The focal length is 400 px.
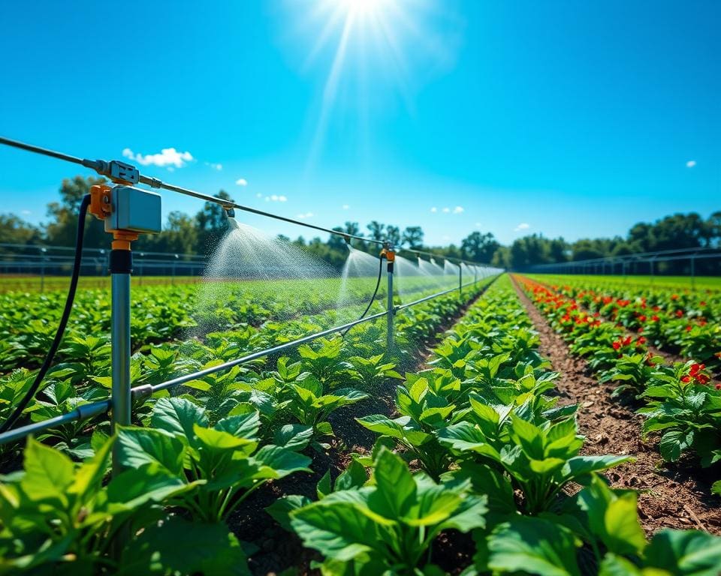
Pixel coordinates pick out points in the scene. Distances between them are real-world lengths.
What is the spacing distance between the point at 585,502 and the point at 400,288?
18.7ft

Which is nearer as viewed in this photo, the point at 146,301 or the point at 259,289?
the point at 259,289

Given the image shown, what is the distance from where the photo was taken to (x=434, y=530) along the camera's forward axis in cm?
129

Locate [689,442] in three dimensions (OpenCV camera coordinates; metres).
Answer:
(1.96, 0.92, 2.37)

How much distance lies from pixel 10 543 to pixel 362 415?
2.33 m

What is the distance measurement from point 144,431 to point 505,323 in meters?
5.64

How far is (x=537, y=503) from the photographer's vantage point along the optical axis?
1.63m

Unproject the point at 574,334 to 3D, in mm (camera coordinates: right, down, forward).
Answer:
(3244, 699, 6023)

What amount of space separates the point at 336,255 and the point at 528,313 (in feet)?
27.4

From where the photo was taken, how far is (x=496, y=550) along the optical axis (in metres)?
1.13

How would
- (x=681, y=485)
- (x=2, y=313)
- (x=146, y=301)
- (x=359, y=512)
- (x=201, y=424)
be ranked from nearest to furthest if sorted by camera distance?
1. (x=359, y=512)
2. (x=201, y=424)
3. (x=681, y=485)
4. (x=2, y=313)
5. (x=146, y=301)

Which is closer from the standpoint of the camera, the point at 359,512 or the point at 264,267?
the point at 359,512

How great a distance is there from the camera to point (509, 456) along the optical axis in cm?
163

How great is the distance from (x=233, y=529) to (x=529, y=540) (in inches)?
47.9

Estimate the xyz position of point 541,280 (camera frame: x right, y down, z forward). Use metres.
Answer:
(16.51, -0.72, 36.25)

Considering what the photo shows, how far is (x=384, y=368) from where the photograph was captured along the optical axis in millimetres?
3213

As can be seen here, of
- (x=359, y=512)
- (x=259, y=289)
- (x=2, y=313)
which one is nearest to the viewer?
(x=359, y=512)

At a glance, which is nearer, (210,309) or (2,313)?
(210,309)

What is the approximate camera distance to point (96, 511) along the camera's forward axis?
1136mm

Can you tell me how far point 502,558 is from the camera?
1098mm

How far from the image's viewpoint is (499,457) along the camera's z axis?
1.61m

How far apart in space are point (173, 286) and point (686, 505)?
1541 centimetres

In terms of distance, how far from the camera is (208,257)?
2.37 metres
